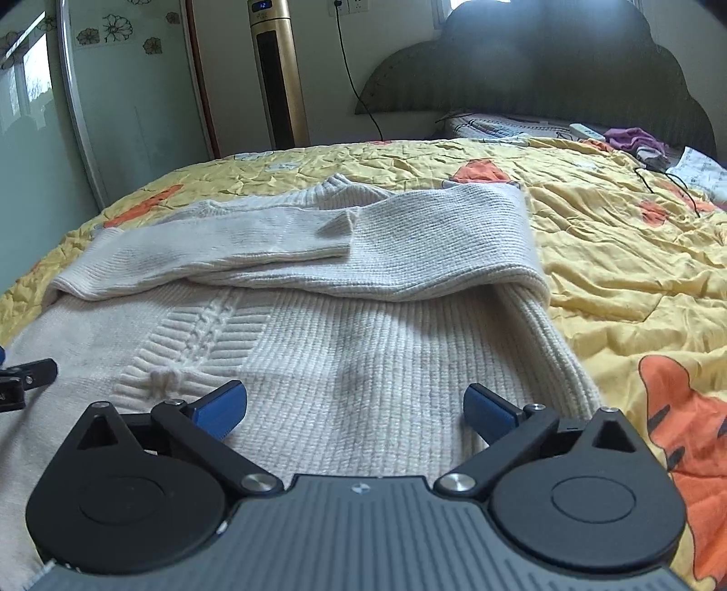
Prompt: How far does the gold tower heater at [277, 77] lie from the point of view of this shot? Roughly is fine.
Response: about 86 centimeters

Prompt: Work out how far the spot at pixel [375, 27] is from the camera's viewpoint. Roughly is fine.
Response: about 105 centimeters

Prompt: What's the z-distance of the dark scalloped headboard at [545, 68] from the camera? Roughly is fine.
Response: about 103 centimeters

